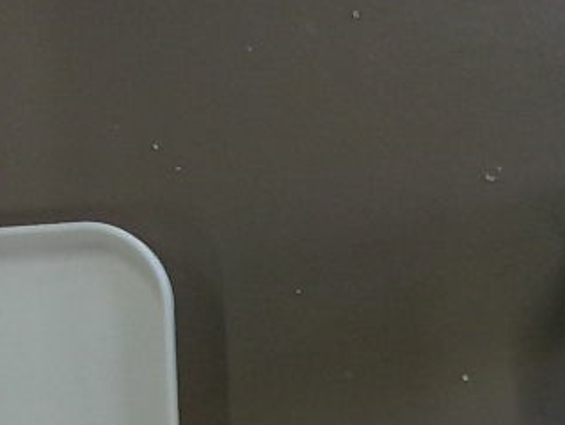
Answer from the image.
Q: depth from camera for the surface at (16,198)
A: roughly 0.352 meters
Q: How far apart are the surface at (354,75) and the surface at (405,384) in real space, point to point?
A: roughly 0.123 meters
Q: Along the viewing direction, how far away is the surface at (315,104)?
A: roughly 0.328 meters
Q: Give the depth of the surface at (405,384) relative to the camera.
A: roughly 0.312 meters
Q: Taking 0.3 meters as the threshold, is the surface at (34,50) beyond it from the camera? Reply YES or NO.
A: YES
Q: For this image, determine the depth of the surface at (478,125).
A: roughly 0.314 meters
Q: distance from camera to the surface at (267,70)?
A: roughly 0.333 meters
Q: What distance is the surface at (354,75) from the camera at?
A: roughly 0.325 meters
